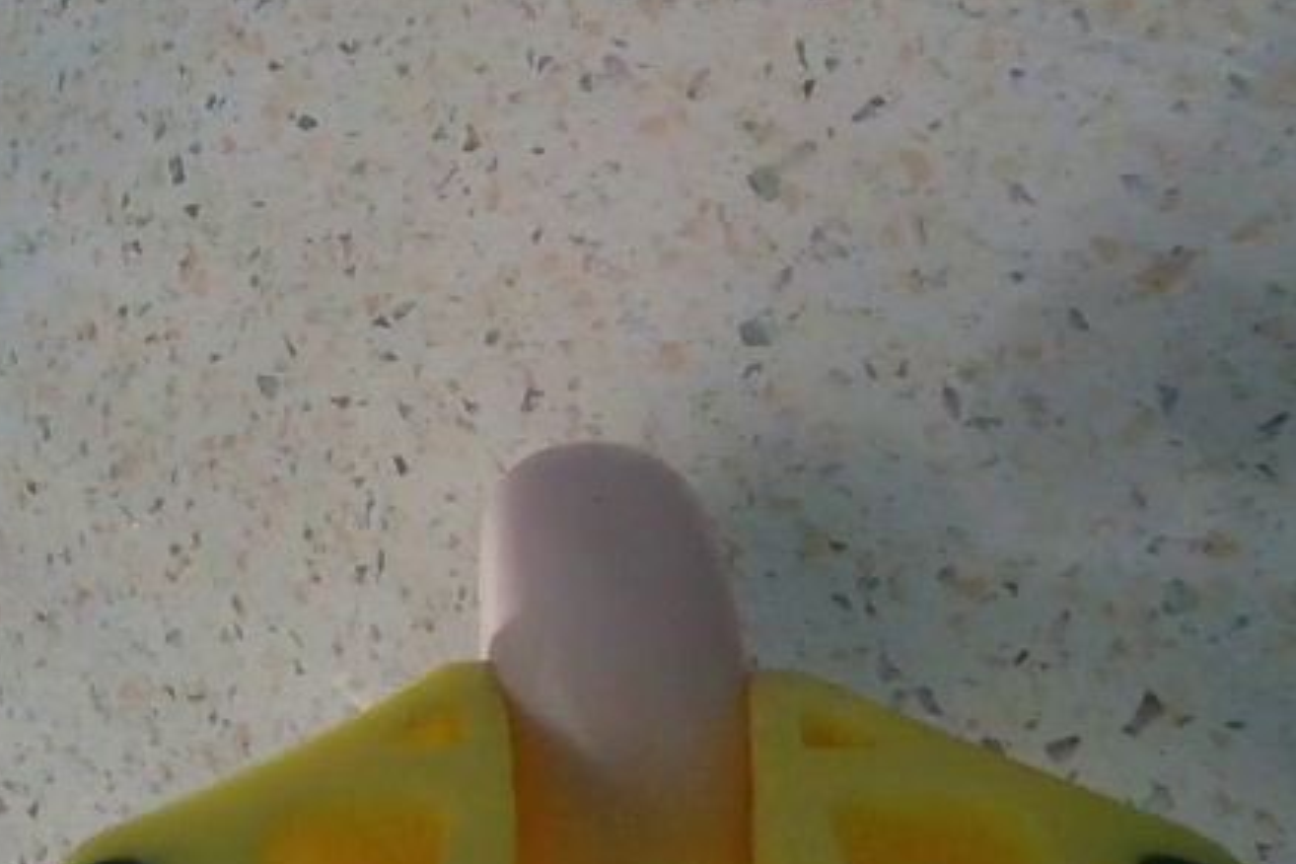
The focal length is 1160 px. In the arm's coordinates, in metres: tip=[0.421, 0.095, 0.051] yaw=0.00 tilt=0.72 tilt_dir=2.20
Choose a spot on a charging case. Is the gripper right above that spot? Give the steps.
Charging case: pixel (611, 560)
Going straight down, the gripper lands at: (637, 735)
Error right in the picture ≈ 0.001 m
Error up in the picture ≈ 0.014 m
Picture right, in the arm's axes = (cos(yaw), sin(yaw)) = (cos(0.00), sin(0.00)) = (1.000, 0.000)
Picture up, in the arm's axes = (-sin(yaw), cos(yaw)) = (0.000, 1.000)
Move = error right × picture right + error up × picture up = 0.001 × (1.000, 0.000) + 0.014 × (0.000, 1.000) = (0.001, 0.014) m
Target = tip + move = (0.421, 0.095) + (0.001, 0.014) = (0.422, 0.109) m
Distance to move = √(0.001² + 0.014²) = 0.014 m
Lined up (within 0.02 m)? 0.014 < 0.02, so yes
